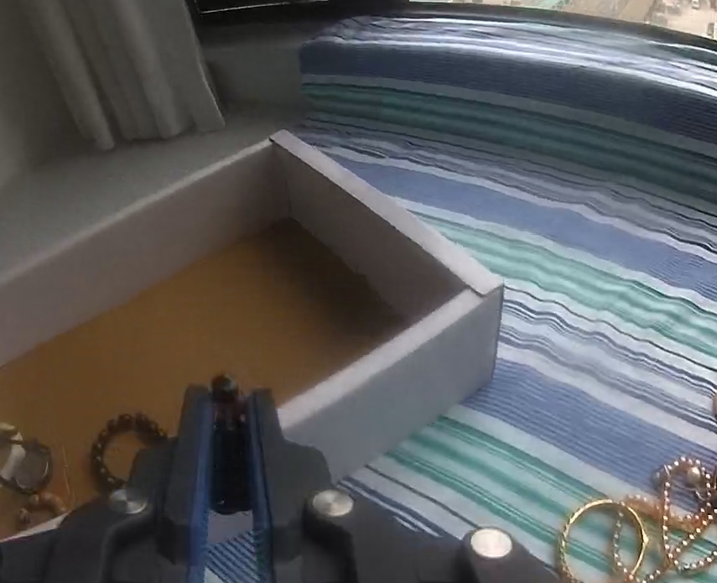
1. What's the depth to the point at (331, 210)? Reply in plain English.
About 47.0 cm.
2. Please give distance of the point at (331, 210) from the point at (377, 257). Reply in plain English.
The distance is about 7.4 cm.
3. Is the distance from the camera to the point at (480, 173) smaller than the distance from the camera to the point at (377, 257)?
no
4. Which is more close to camera, the point at (47, 295) or the point at (438, 159)? Reply in plain English.
The point at (47, 295) is closer to the camera.
5. Estimate the distance from the camera to the point at (488, 348). Reply in plain English.
Around 35.8 cm.
6. Depth of the point at (315, 366) from the viewer? Reply in plain English.
About 42.1 cm from the camera.
7. Distance, the point at (315, 366) to the point at (438, 159)? Reply in plain English.
The distance is about 32.0 cm.
